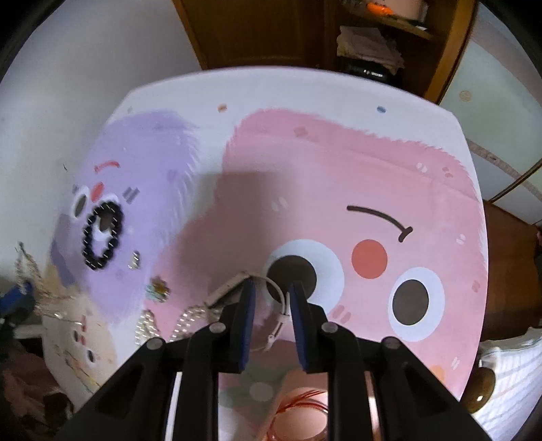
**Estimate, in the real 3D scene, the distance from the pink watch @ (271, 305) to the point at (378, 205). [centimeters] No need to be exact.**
about 13 centimeters

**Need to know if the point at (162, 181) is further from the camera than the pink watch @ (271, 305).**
yes

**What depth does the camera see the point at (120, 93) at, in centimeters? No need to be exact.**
about 66 centimeters

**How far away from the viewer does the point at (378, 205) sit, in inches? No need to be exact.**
about 7 inches

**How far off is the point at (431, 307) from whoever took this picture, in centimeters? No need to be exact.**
about 14 centimeters

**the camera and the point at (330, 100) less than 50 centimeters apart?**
yes

